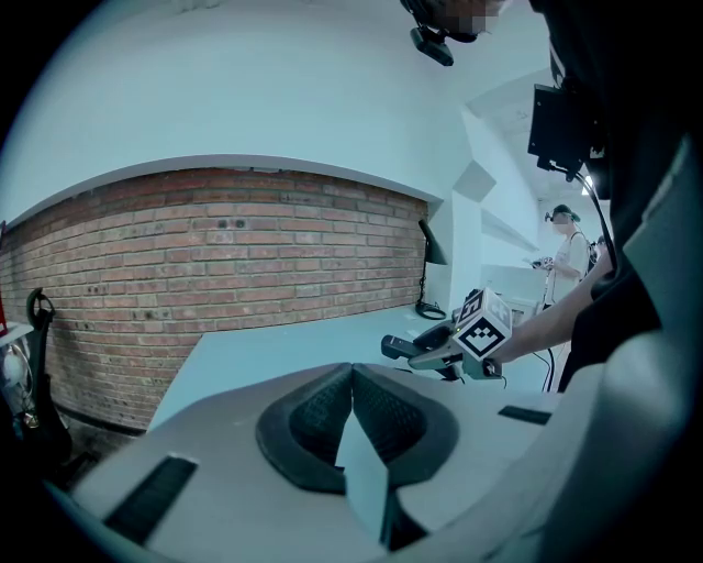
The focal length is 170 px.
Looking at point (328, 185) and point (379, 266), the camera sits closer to point (328, 185).
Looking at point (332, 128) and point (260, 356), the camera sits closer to point (260, 356).
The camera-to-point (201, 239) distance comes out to 0.51 metres.
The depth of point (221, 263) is 0.56 metres.
